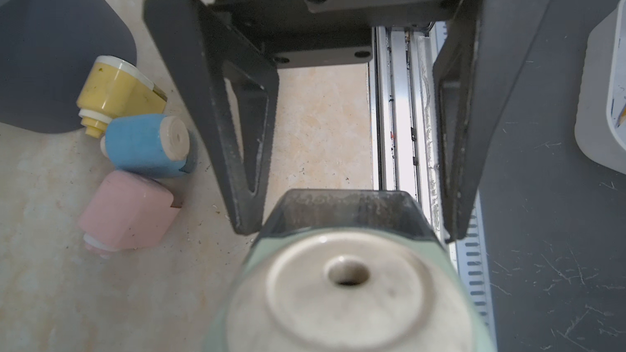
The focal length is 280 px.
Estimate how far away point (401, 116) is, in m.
0.399
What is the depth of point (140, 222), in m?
0.289
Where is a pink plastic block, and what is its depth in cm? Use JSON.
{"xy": [127, 217], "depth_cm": 27.8}
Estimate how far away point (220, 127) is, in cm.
9.4
